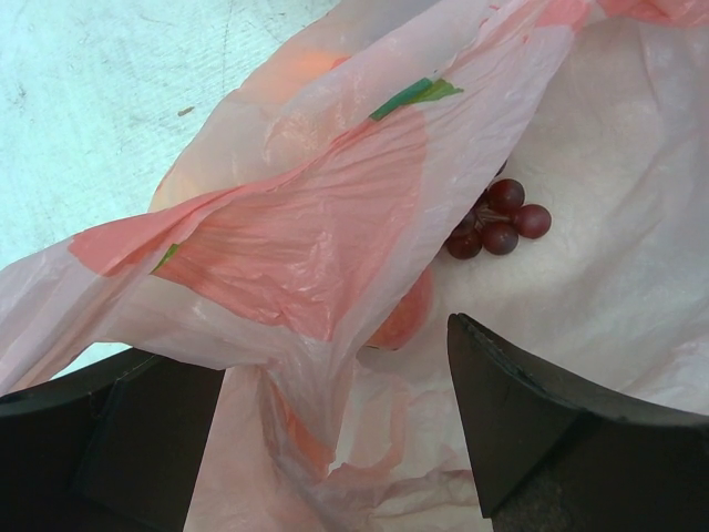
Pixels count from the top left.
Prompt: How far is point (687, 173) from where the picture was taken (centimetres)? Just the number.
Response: 24.8

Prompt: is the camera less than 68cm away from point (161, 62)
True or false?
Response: true

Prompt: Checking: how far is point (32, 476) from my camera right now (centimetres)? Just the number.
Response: 6.0

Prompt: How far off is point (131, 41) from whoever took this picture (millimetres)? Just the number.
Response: 296

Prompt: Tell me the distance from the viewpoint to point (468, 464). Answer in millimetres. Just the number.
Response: 256

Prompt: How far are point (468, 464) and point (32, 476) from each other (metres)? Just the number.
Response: 0.242

